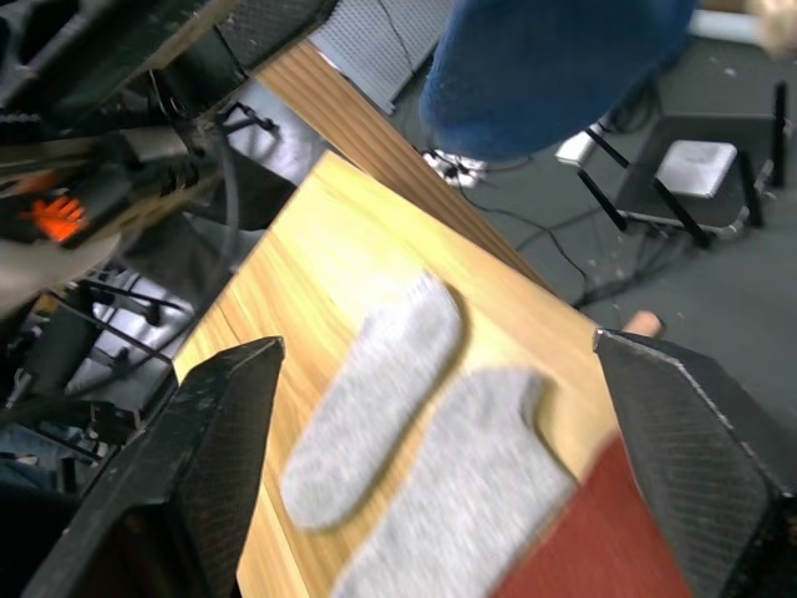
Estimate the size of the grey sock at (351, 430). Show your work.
Actual size ≈ 18.5 cm
Opposite edges: (295, 523), (442, 283)
Size in the image = √((442 - 295)² + (523 - 283)²) = 281 px
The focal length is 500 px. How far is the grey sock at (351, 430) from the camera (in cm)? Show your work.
Distance = focal length × actual size / size in the image = 500 × 18.5 / 281 = 32.9 cm
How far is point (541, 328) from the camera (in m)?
0.290
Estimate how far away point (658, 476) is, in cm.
8.2
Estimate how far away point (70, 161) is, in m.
0.089
